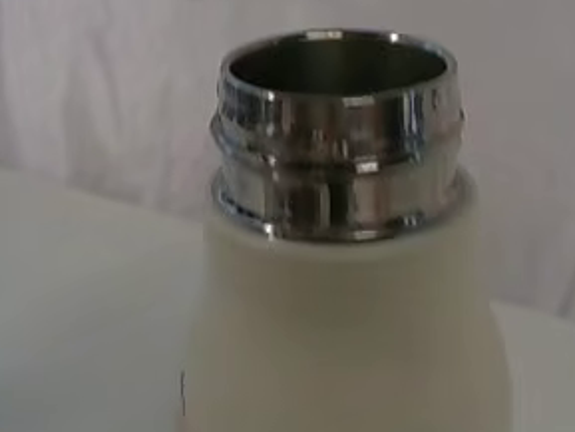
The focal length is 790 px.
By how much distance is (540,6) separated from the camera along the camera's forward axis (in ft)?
1.494

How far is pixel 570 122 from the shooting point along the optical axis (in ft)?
1.544

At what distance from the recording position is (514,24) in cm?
46.6

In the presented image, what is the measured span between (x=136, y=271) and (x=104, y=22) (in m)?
0.224

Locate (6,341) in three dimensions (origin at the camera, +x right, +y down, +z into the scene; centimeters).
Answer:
(-15.6, 7.0, 43.7)

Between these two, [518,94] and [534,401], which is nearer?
[534,401]

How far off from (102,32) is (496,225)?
13.33 inches

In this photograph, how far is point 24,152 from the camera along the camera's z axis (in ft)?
2.355

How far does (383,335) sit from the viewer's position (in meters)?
0.131

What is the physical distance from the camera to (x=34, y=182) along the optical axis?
0.622 meters

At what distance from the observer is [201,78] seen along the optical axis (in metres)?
0.595

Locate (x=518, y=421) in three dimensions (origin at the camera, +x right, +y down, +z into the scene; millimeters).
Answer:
(113, 100, 377)

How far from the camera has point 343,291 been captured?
12.8 centimetres

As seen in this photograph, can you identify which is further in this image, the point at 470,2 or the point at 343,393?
the point at 470,2

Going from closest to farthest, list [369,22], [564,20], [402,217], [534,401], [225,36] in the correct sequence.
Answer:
[402,217] < [534,401] < [564,20] < [369,22] < [225,36]

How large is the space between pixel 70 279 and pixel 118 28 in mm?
221

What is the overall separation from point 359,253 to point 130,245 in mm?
423

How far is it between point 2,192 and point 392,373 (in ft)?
1.742

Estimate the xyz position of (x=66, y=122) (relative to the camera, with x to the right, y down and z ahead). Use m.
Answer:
(-0.189, -0.080, 0.680)

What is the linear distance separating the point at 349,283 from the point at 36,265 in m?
0.419

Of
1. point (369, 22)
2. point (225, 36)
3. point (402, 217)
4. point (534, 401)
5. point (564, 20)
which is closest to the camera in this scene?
point (402, 217)

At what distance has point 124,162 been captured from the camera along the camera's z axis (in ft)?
2.186
